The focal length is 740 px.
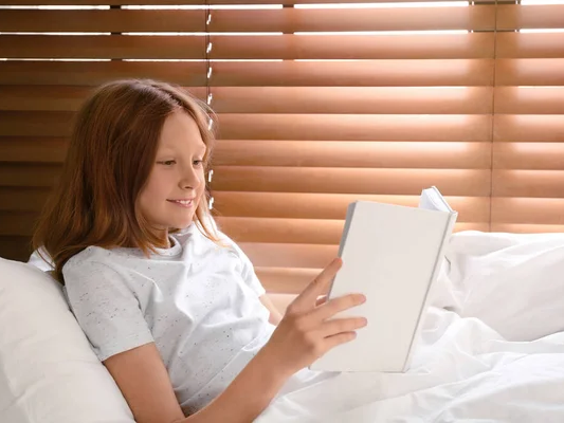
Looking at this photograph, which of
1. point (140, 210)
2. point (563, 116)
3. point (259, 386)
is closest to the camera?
point (259, 386)

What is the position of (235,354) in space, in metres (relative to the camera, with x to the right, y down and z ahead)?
(-0.09, 0.29, 1.48)

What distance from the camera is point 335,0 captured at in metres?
2.35

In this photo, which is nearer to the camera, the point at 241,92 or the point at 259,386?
the point at 259,386

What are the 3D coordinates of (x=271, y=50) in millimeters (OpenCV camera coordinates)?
(-35, -528, 2427)

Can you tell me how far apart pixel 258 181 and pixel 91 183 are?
102cm

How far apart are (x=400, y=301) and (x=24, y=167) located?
1.72m

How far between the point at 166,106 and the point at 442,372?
0.76 meters

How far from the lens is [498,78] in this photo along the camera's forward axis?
2.33 m

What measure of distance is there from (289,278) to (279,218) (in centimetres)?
21

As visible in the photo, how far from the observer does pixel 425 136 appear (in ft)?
7.80

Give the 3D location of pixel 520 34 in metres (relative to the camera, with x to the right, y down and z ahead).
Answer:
(0.75, -0.56, 2.31)

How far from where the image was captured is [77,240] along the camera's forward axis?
150 cm

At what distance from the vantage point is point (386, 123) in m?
2.40

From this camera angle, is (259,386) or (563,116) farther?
(563,116)

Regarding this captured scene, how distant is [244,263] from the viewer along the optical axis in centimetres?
180

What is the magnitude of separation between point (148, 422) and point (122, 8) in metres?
1.63

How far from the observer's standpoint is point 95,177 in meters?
1.49

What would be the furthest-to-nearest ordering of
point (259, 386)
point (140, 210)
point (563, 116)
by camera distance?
1. point (563, 116)
2. point (140, 210)
3. point (259, 386)

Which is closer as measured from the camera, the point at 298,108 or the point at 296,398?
the point at 296,398

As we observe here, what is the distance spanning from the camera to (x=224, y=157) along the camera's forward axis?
2478 millimetres

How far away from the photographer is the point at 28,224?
8.46 feet

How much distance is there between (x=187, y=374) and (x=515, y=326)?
0.79m
